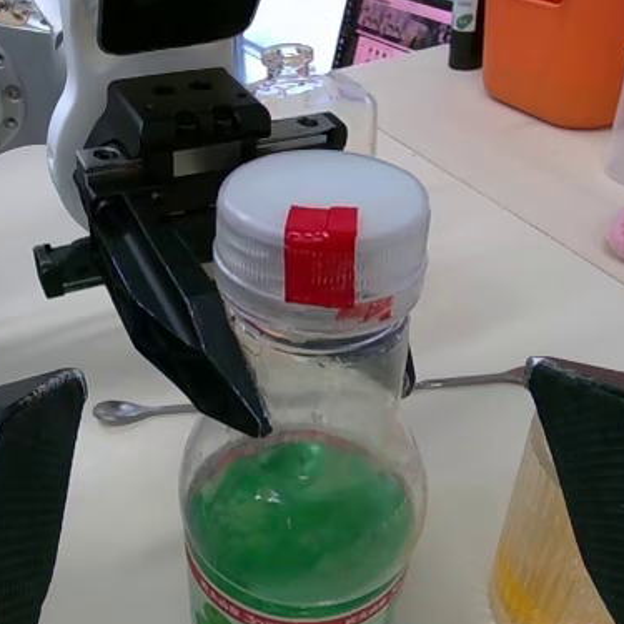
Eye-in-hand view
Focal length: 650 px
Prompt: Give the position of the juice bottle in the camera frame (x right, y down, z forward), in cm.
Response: [1.2, 3.8, 14.1]

